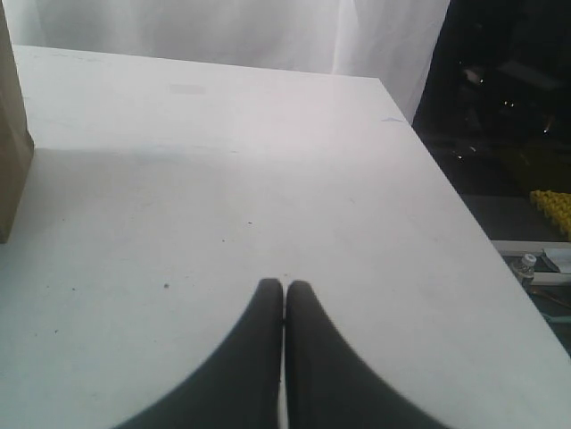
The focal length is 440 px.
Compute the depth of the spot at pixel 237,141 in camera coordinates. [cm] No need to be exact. 53 cm.
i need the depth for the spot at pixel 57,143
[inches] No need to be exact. 19 in.
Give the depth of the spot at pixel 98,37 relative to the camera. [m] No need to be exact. 0.72 m.
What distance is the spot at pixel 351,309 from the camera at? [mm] 339 mm.
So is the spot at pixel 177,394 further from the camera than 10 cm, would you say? Nope.
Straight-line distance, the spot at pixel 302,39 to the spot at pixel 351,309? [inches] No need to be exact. 23 in.
